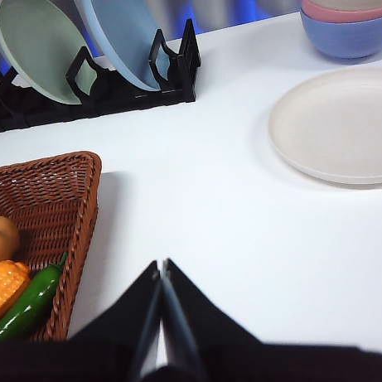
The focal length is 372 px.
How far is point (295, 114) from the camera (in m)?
0.486
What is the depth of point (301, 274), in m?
0.349
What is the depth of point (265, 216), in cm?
40.5
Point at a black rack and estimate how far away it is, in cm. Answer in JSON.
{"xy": [96, 93], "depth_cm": 64.2}
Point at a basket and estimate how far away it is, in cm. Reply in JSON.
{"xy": [66, 177], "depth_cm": 47.4}
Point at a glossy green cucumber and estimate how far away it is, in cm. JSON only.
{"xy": [27, 305], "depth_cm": 35.4}
